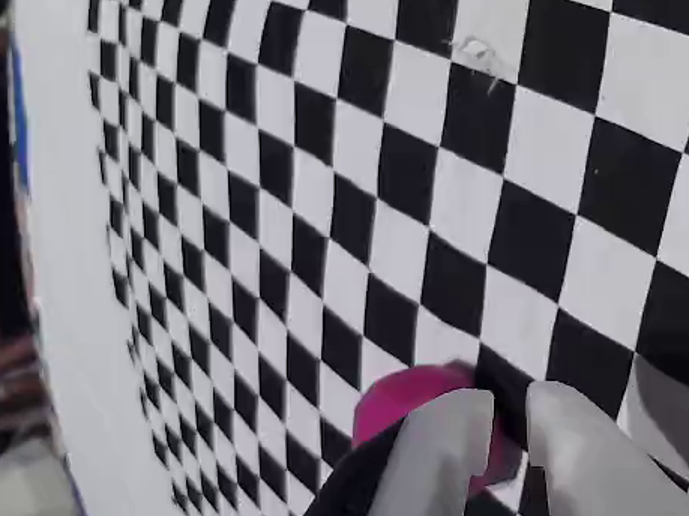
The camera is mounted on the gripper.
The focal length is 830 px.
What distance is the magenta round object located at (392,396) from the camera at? 17.4 centimeters
